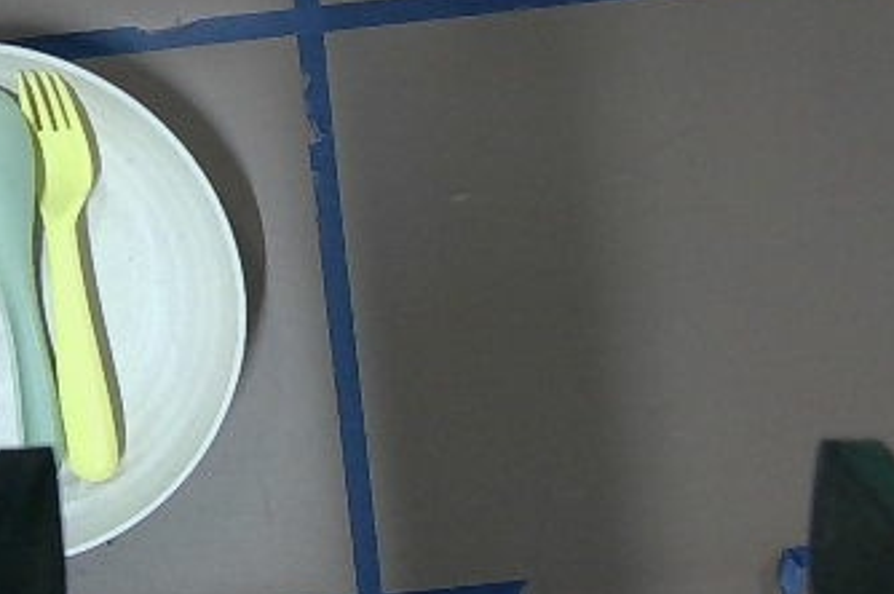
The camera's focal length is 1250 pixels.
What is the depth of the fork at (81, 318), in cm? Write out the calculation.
Actual span ≈ 15.5 cm
Endpoints: (49, 72), (103, 481)
Apparent span = √((103 - 49)² + (481 - 72)²) = 413 px
Distance = focal length · actual span / apparent span = 1250 · 15.5 / 413 = 46.9 cm
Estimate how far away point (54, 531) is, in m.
0.143
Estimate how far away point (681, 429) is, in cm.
49.5
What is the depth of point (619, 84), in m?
0.472
